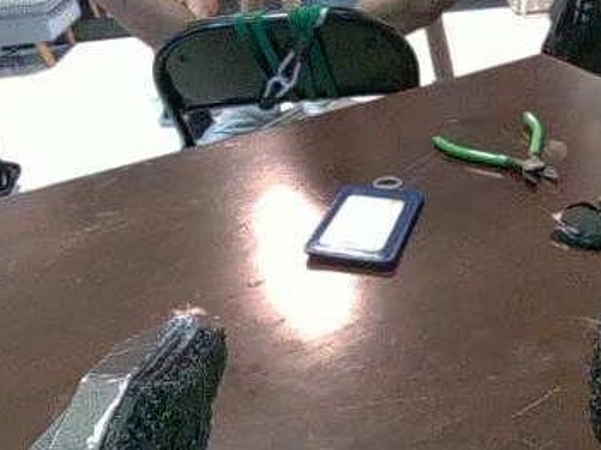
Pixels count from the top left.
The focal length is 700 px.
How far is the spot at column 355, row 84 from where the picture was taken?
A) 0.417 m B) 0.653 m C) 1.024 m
C

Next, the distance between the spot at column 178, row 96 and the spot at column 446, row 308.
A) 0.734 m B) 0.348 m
A

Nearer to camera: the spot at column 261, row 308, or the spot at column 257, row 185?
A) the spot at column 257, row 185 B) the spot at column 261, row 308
B

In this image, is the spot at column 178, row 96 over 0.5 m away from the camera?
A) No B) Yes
B

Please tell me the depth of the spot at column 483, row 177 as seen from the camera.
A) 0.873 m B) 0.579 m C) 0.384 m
B

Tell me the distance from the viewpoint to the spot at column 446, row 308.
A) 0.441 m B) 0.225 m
A

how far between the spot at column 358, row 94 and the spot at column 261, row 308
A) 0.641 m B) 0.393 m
A

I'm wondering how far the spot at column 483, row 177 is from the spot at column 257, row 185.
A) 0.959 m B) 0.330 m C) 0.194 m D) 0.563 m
C

